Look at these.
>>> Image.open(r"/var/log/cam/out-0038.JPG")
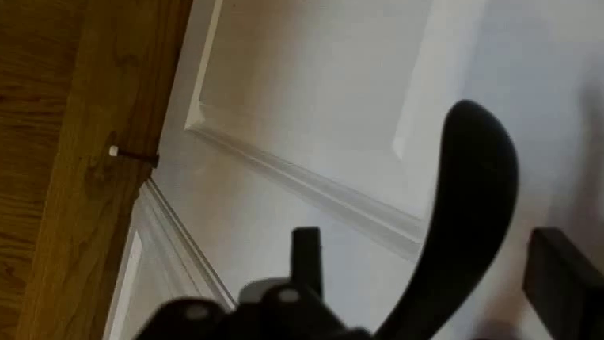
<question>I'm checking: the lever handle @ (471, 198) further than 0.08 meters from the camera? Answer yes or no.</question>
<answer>Yes</answer>
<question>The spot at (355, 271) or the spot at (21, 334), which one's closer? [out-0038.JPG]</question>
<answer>It's the spot at (355, 271).</answer>
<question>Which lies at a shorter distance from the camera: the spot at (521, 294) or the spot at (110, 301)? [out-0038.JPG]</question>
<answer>That's the spot at (521, 294).</answer>
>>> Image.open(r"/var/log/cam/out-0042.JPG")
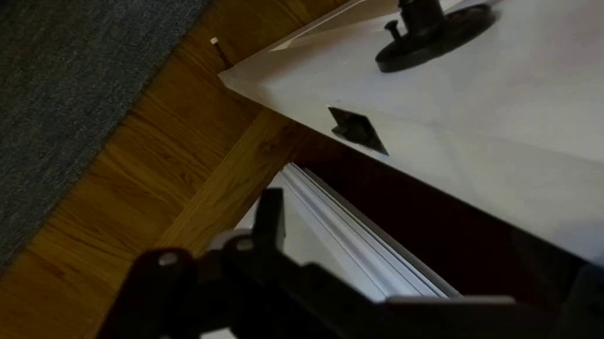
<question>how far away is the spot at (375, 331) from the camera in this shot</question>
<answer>Maybe 0.075 meters.</answer>
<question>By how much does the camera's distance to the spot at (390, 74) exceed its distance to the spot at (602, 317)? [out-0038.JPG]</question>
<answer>Roughly 0.205 meters farther from the camera.</answer>
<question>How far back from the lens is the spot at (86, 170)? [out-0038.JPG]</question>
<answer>1.019 meters, roughly.</answer>
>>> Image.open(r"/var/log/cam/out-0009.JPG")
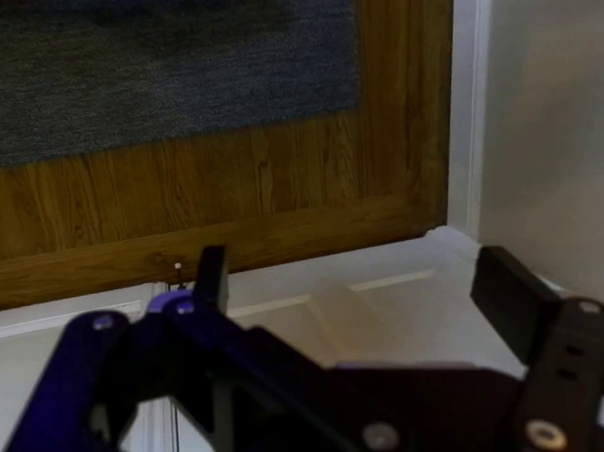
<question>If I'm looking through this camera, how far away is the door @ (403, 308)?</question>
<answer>Roughly 1.127 meters.</answer>
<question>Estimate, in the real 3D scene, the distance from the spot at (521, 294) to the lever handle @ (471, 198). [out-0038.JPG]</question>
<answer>approx 0.049 meters</answer>
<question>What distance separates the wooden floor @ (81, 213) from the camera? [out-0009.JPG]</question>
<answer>Roughly 1.192 meters.</answer>
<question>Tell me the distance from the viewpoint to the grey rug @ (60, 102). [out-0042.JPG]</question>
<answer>The camera is 1.017 meters from the grey rug @ (60, 102).</answer>
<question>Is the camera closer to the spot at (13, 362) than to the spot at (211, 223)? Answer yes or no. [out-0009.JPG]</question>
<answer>Yes</answer>
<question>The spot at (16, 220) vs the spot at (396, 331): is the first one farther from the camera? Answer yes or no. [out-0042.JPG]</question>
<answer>Yes</answer>
